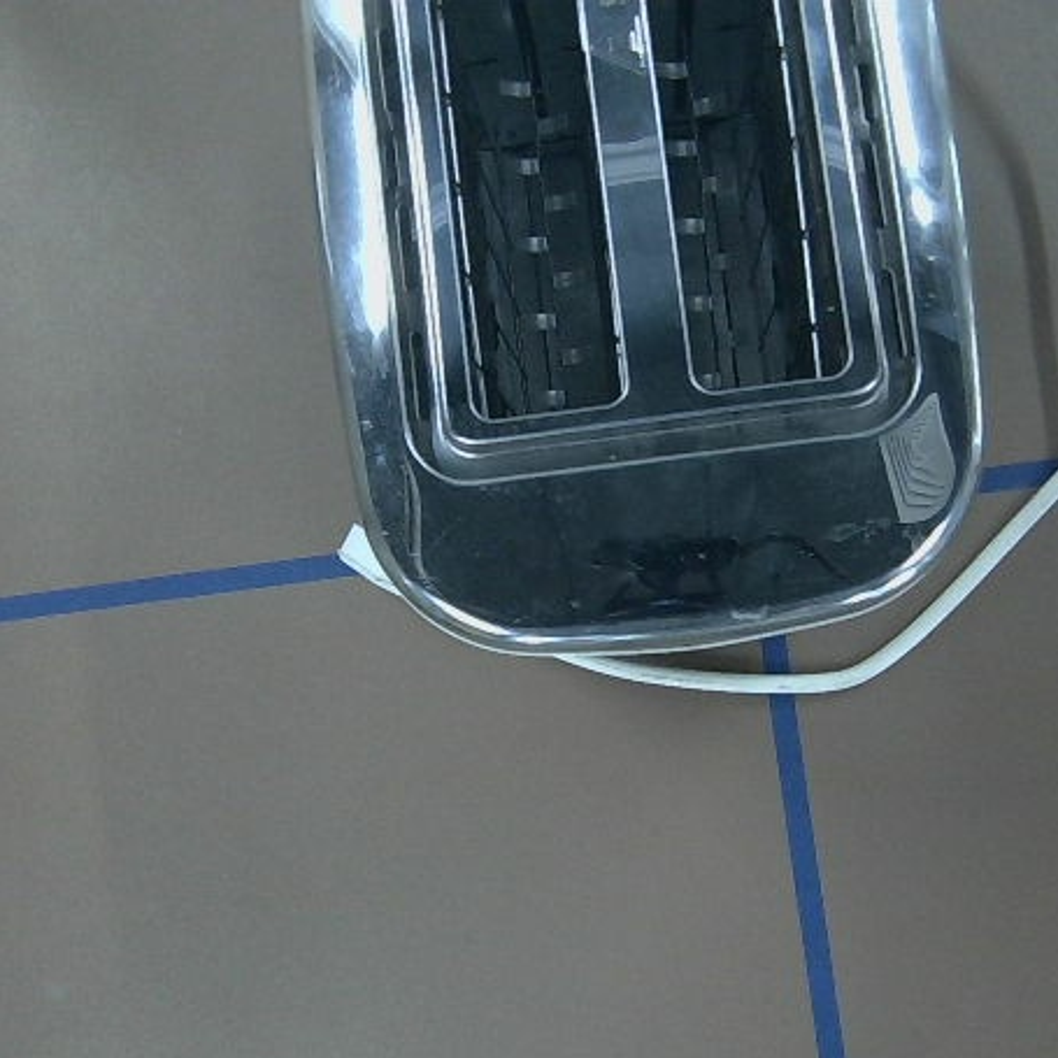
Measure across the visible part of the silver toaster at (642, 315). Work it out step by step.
Real size ≈ 15.1 cm
Endpoints: (335, 336), (971, 294)
Apparent size = sqrt((971 - 335)^2 + (336 - 294)^2) = 637 px
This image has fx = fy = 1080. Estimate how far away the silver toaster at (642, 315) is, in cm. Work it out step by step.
Depth = focal length * real size / apparent size = 1080 * 15.1 / 637 = 25.6 cm
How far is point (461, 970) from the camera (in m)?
0.428
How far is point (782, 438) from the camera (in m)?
0.251
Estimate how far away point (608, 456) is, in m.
0.252
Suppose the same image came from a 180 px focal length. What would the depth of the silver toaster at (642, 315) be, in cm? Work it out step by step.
Depth = focal length * real size / apparent size = 180 * 15.1 / 637 = 4.3 cm
